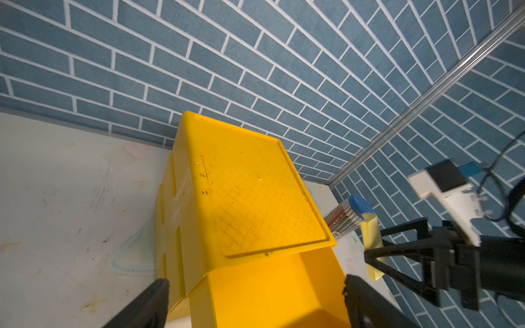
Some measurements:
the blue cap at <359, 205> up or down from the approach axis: Down
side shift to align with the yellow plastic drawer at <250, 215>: 7 mm left
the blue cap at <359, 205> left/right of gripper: Right
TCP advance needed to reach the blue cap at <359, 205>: 287 mm
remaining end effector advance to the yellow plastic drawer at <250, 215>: 101 mm
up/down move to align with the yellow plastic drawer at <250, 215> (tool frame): 42 mm down
